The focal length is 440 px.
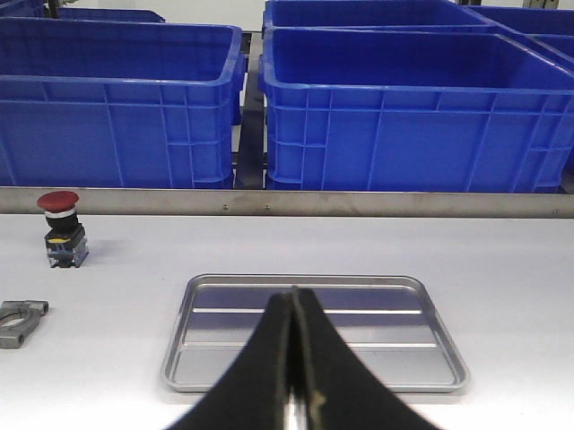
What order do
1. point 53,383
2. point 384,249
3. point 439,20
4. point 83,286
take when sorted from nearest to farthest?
point 53,383, point 83,286, point 384,249, point 439,20

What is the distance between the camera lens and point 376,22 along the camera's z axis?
1.090 meters

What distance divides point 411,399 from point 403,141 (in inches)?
13.12

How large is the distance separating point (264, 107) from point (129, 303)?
534mm

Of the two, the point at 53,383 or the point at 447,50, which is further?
the point at 447,50

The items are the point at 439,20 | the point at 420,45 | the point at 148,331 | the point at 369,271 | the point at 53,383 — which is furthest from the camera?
the point at 439,20

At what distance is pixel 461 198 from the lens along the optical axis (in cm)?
60.7

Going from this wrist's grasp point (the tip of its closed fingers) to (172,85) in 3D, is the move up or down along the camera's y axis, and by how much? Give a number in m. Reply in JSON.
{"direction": "up", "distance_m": 0.171}

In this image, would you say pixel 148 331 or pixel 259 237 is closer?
pixel 148 331

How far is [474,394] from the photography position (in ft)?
1.112

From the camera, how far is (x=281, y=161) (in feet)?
1.922

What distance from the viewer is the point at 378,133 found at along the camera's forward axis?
560 millimetres

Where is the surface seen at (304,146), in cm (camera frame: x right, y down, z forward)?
(2.6, -7.5, 57.0)

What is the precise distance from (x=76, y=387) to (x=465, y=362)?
0.300 meters

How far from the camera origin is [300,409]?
0.097 metres

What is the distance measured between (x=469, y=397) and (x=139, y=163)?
0.453m

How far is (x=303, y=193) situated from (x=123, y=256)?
0.241 meters

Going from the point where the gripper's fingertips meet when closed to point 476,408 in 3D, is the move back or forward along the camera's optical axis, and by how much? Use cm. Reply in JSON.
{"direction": "forward", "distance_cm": 21.0}

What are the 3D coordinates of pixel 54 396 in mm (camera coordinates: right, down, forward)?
(-169, 140, 326)

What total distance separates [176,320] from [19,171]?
0.337 meters

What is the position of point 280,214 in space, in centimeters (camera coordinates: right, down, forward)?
(-0.6, 1.4, 61.3)

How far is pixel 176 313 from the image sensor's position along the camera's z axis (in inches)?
16.30

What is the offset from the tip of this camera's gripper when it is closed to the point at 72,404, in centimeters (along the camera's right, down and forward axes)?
(-15.5, 11.2, 20.4)

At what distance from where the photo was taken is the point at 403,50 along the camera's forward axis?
81.0 cm

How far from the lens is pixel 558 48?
0.842 meters

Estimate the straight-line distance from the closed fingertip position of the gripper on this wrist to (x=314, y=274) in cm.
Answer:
34.7

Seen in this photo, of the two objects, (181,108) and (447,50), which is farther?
(447,50)
